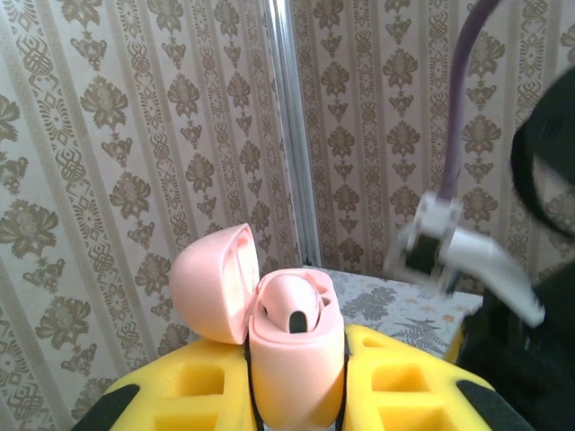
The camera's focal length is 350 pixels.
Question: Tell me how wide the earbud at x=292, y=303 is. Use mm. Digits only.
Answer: 13

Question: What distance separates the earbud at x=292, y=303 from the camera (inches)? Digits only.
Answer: 3

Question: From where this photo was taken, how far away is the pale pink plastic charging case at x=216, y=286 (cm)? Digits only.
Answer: 7

